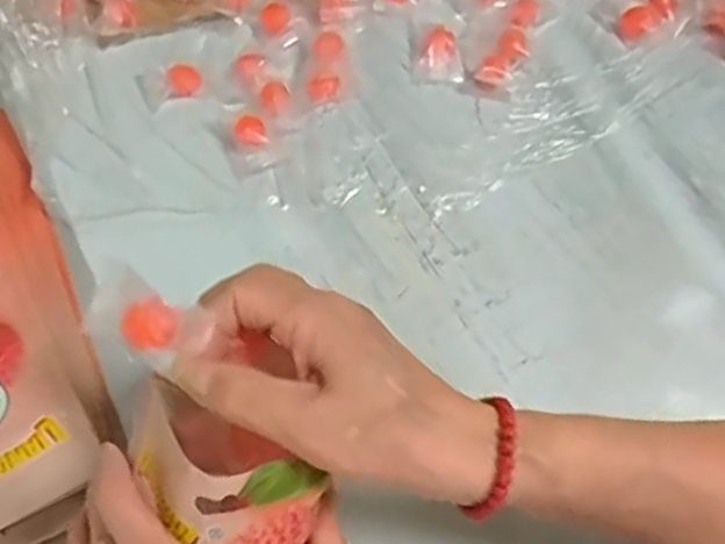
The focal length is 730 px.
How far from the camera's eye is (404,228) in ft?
1.514

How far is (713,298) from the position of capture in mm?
443

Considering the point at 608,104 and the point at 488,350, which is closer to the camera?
the point at 488,350

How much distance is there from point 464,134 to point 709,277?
0.179 metres

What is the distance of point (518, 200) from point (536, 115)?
2.70 inches

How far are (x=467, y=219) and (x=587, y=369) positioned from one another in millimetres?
116

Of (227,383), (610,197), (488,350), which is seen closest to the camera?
(227,383)

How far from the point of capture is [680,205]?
473mm

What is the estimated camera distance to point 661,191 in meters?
0.477

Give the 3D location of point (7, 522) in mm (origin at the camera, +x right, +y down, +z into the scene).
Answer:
(-176, 124, 365)

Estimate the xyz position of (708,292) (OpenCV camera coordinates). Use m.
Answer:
(0.210, 0.012, 0.445)

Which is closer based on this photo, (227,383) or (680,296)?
(227,383)

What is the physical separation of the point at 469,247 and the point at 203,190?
0.173m

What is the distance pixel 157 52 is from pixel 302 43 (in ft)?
0.335

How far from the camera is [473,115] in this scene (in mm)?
501

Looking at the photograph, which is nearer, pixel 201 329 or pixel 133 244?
pixel 201 329

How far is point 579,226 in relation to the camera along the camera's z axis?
463 millimetres

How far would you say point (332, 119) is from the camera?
49.4 centimetres

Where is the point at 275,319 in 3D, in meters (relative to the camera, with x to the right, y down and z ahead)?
(-0.032, 0.018, 0.274)

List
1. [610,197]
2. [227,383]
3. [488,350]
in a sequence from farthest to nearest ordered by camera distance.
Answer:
1. [610,197]
2. [488,350]
3. [227,383]

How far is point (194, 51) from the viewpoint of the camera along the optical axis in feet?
1.695

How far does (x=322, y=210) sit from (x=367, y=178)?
37 millimetres

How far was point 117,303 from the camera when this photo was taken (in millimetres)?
289
